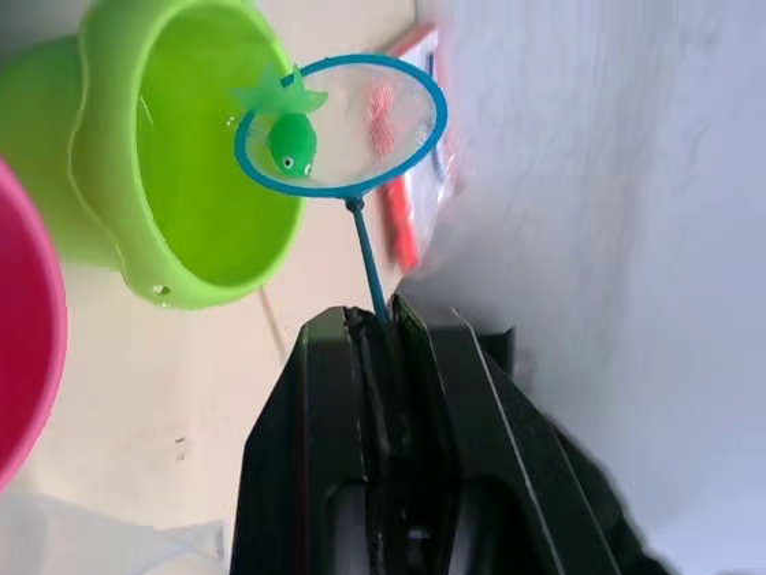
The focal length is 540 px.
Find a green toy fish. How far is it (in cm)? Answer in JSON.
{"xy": [290, 103], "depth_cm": 18.9}
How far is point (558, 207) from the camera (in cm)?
73.9
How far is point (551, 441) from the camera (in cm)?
6.3
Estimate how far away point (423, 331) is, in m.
0.07
